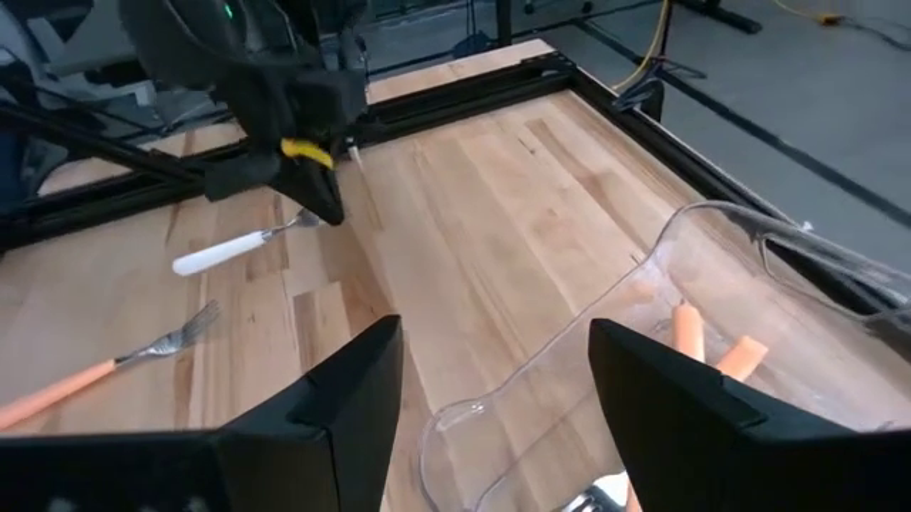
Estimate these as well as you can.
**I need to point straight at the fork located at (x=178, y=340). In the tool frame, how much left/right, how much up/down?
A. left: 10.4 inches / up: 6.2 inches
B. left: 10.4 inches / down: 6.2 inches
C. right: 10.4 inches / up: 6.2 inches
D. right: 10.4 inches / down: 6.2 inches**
B

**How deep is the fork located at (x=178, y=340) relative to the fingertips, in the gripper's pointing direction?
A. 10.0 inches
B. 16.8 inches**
A

